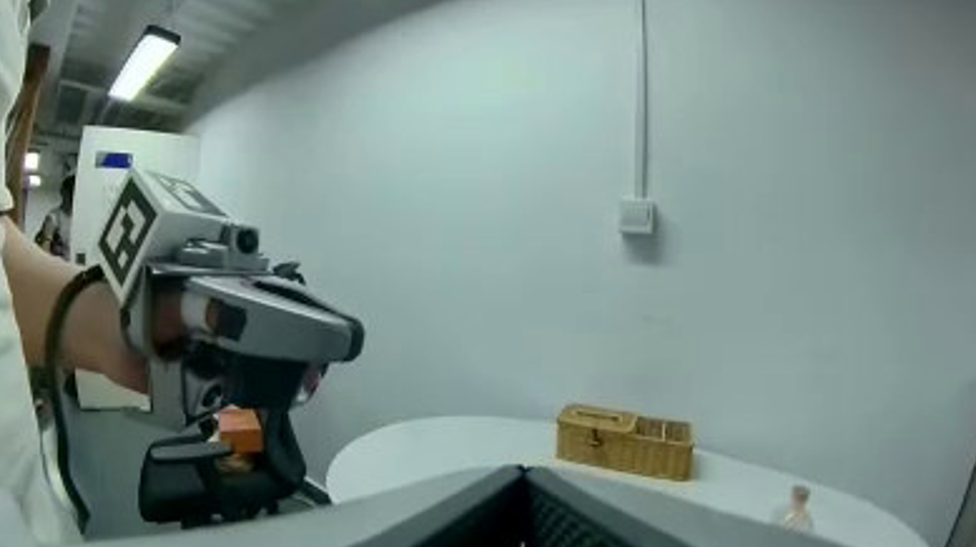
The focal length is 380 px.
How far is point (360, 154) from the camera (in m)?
1.443
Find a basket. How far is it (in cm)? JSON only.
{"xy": [603, 437], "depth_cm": 81.4}
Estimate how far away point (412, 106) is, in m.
1.323
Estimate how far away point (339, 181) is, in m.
1.493
